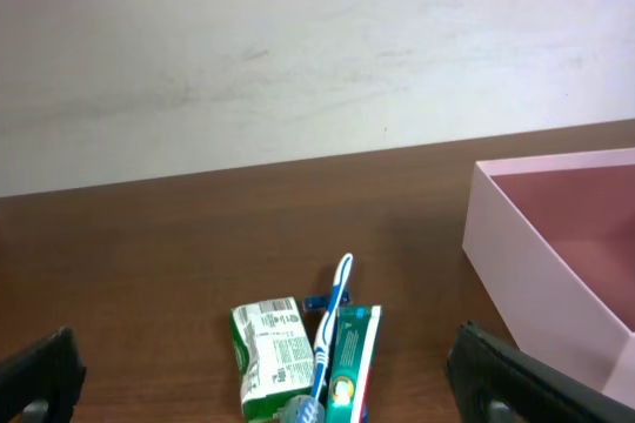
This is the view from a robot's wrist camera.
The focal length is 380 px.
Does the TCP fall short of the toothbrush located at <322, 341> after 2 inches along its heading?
yes
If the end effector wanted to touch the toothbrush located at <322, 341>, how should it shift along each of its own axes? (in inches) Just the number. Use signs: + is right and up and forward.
(1.6, -5.2, 5.3)
